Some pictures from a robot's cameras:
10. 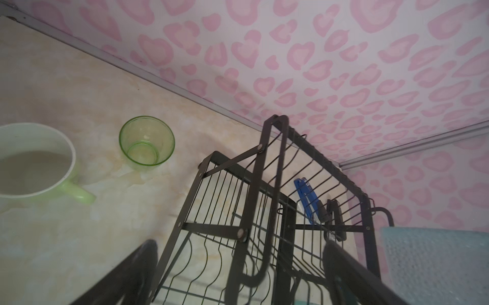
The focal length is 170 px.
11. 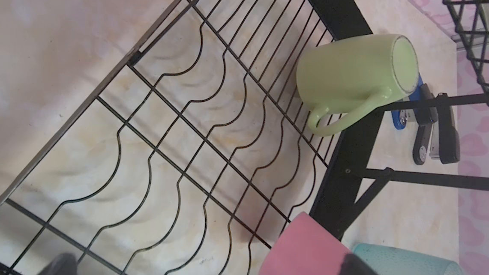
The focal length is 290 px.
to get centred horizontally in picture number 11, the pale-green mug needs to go left.
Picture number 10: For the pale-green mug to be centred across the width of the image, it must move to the right.
